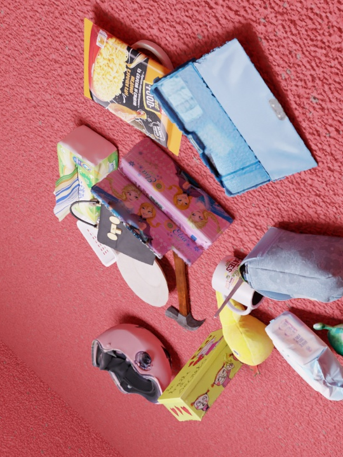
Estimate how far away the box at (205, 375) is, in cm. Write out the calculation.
Edge pixels: (222, 329), (163, 405)
Real span ≈ 21.8 cm
Span in the image = √((222 − 163)² + (405 − 329)²) = 96 px
Focal length ≈ 580 px
Depth = focal length × real span / span in the image = 580 × 21.8 / 96 = 131.7 cm
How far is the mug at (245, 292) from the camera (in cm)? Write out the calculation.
Edge pixels: (218, 263), (249, 313)
Real span ≈ 11.4 cm
Span in the image = √((249 − 218)² + (313 − 263)²) = 59 px
Depth = focal length × real span / span in the image = 580 × 11.4 / 59 = 112.1 cm
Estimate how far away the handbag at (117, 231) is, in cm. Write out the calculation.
Edge pixels: (83, 200), (145, 263)
Real span ≈ 18.4 cm
Span in the image = √((145 − 83)² + (263 − 200)²) = 88 px
Depth = focal length × real span / span in the image = 580 × 18.4 / 88 = 121.3 cm
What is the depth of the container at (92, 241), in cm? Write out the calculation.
Edge pixels: (79, 220), (110, 265)
Real span ≈ 12.8 cm
Span in the image = √((110 − 79)² + (265 − 220)²) = 55 px
Depth = focal length × real span / span in the image = 580 × 12.8 / 55 = 135.0 cm
